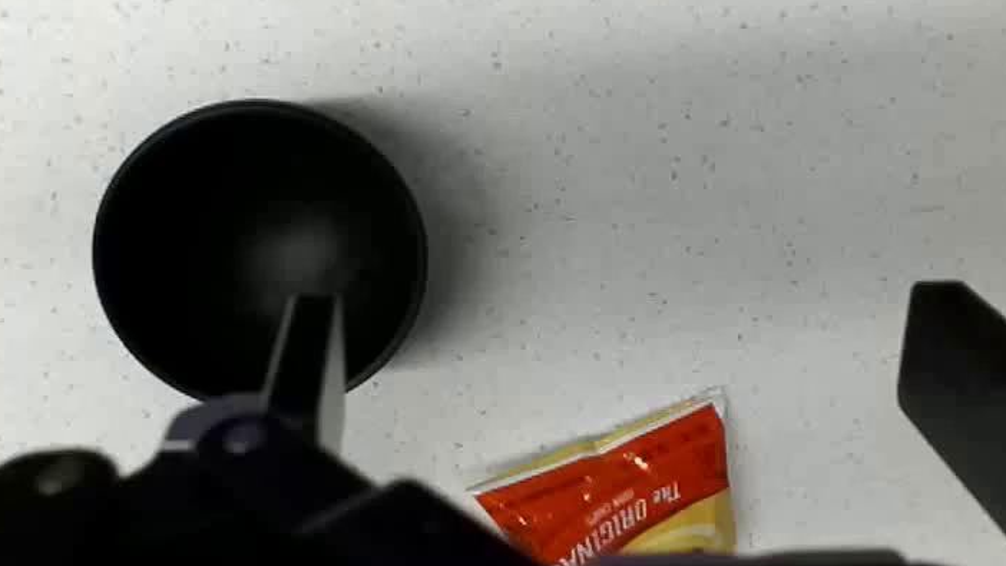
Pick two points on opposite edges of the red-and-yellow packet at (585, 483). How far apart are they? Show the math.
Actual span ≈ 11.7 cm
Opposite edges: (472, 495), (729, 470)
Span in the image = √((729 - 472)² + (495 - 470)²) = 258 px
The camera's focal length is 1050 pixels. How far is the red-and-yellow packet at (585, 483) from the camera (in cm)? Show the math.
Distance from the camera = focal length · actual span / span in the image = 1050 · 11.7 / 258 = 47.6 cm
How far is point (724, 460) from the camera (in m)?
0.471
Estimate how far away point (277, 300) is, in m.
0.445
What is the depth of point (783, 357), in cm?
47.6
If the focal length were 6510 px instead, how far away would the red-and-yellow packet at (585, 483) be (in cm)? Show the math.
Distance from the camera = focal length · actual span / span in the image = 6510 · 11.7 / 258 = 295.2 cm
